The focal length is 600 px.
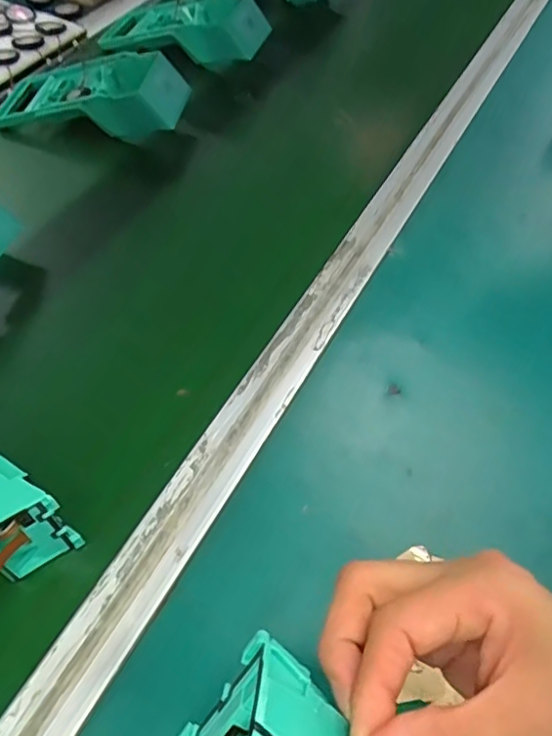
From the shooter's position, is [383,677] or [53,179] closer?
[383,677]

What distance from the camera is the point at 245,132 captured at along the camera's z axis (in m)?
0.652

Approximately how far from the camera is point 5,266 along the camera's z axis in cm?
49.4

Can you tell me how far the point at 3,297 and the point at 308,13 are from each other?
531mm

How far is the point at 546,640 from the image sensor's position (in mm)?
199

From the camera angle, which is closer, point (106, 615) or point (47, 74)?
point (106, 615)

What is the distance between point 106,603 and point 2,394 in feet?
0.600

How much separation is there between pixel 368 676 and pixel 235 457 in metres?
0.205

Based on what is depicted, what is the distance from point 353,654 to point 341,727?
2.3cm

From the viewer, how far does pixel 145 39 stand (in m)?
0.660

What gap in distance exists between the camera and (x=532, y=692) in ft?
0.630

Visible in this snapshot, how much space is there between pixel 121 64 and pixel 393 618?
1.938 ft

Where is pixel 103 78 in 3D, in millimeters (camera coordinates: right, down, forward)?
(-179, -299, 614)

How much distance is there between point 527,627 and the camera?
19.9 centimetres

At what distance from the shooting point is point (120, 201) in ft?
2.083

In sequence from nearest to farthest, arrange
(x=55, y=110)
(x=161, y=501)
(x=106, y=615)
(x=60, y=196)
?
(x=106, y=615)
(x=161, y=501)
(x=55, y=110)
(x=60, y=196)

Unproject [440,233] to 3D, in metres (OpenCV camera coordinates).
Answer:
(0.144, -0.118, 0.522)

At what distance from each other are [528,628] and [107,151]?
0.563m

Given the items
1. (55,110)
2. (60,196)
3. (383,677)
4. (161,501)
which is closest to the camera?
(383,677)

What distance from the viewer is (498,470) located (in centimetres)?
70.3

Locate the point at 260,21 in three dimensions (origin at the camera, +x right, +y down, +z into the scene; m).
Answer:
(-0.017, -0.371, 0.635)

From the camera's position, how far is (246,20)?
644 millimetres
